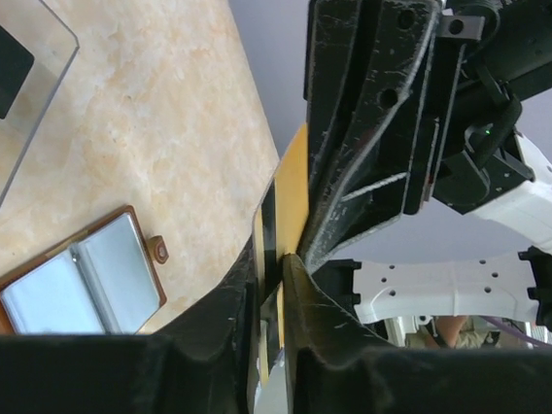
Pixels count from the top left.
Estimate the camera's range to the surface at [465, 293]. Reply in plain English. That's 464 millimetres.
I want to know how far the surface at [12, 275] is from the camera. Reply in plain English. It's roughly 275 millimetres from the lens.
The surface at [368, 186] vs the surface at [471, 281], which is nearer the lens? Reply in plain English. The closer one is the surface at [368, 186].
closer one? the surface at [202, 197] / the surface at [228, 34]
Reply in plain English. The closer one is the surface at [202, 197].
How far is the surface at [511, 314] from where the picture was taken? Reply in plain English. About 455 millimetres.
How far is the surface at [228, 34] located from the surface at [368, 186]? Reply in plain English. Somewhere around 514 millimetres.
What's the straight distance from the surface at [471, 281] over to the surface at [202, 197]? Reply in plain English. Straight line: 323 millimetres.
